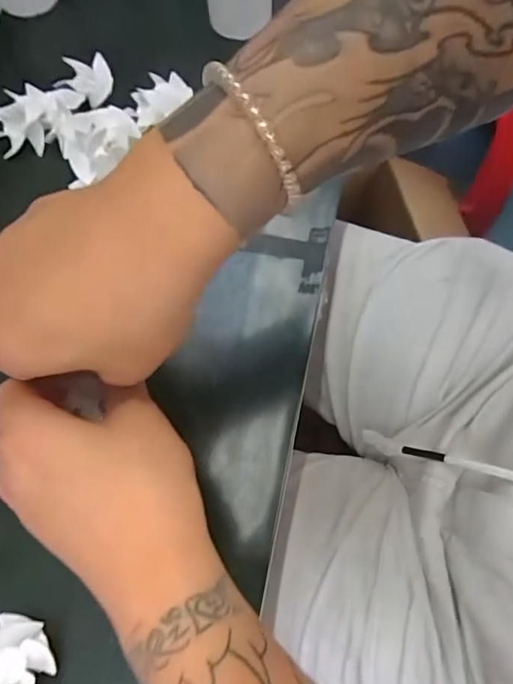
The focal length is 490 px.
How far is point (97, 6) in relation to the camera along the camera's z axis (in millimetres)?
476

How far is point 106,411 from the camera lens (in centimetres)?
22.3

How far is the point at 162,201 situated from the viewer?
0.174m

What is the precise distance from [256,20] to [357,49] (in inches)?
11.47

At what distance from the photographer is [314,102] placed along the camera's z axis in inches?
6.67

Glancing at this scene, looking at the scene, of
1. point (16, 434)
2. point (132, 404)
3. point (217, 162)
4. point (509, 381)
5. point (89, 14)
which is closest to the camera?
point (217, 162)

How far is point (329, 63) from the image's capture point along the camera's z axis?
168mm

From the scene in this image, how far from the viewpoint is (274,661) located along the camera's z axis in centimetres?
17.1

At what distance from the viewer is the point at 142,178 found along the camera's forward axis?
7.11 inches

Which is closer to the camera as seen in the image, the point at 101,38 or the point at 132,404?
the point at 132,404

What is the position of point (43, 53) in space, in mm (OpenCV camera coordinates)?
(-199, -266, 498)

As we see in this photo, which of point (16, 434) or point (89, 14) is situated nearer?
point (16, 434)

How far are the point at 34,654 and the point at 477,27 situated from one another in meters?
0.344

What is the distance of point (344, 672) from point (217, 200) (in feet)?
1.169

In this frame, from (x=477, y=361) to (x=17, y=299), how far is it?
1.175ft

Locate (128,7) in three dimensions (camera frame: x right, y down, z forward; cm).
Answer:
(-11.4, -29.5, 47.7)

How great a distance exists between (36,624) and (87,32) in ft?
1.637

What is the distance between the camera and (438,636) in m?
0.327

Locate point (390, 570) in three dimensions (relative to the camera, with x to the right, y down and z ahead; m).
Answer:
(0.101, 0.172, 0.349)

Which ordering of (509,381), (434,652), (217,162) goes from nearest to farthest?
(217,162), (434,652), (509,381)

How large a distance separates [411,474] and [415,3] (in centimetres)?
32.0

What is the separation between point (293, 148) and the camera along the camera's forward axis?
17.3cm
